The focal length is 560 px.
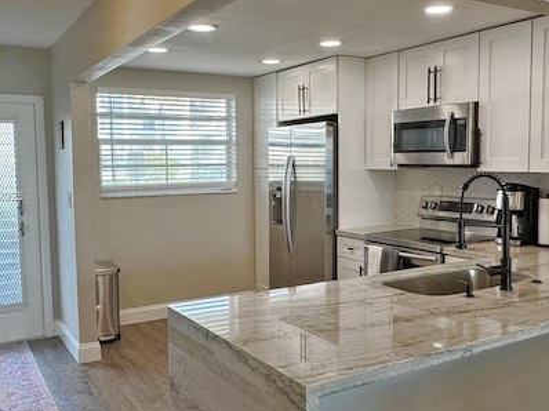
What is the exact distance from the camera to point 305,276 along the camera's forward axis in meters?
4.74

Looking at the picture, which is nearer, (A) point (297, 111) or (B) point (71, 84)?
(B) point (71, 84)

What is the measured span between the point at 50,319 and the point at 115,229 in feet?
3.06

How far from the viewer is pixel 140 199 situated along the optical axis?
5.18 m

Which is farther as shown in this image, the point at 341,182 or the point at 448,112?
the point at 341,182

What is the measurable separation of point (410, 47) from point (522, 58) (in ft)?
3.08

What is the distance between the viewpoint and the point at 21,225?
4723 millimetres

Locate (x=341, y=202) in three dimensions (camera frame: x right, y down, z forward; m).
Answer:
(0.54, -0.03, 4.49)

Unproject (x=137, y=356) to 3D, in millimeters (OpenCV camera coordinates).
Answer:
(-1052, 1158, 4351)

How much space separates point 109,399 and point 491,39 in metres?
3.33

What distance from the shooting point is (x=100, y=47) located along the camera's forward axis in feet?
10.9

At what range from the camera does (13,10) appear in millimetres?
3533

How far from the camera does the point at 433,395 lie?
1945mm

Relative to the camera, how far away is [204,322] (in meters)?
1.94

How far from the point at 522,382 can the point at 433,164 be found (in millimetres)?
1982

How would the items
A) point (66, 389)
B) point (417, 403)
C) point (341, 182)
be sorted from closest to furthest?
point (417, 403) → point (66, 389) → point (341, 182)

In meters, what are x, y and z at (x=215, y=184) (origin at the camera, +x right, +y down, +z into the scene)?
(-0.58, -0.21, 5.57)

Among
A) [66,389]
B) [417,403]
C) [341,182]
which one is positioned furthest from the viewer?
[341,182]

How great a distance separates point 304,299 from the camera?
218 centimetres

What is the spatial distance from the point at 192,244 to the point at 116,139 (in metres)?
1.22

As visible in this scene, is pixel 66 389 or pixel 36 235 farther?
pixel 36 235

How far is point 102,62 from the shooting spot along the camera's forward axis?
337cm

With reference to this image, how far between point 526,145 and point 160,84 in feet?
10.7
